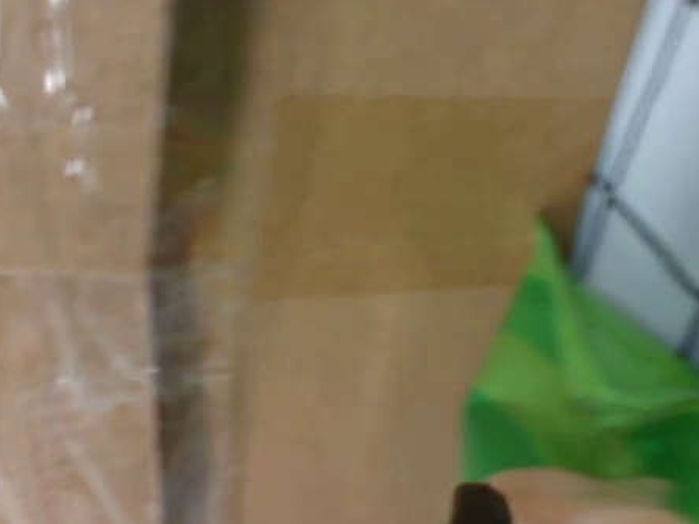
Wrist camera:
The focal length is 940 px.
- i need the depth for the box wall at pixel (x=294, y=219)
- 0.191 m
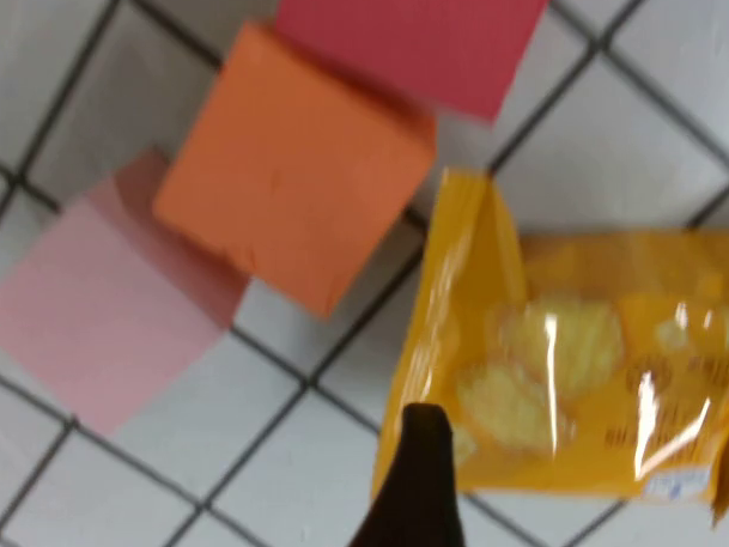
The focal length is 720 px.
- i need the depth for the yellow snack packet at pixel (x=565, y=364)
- 0.143 m
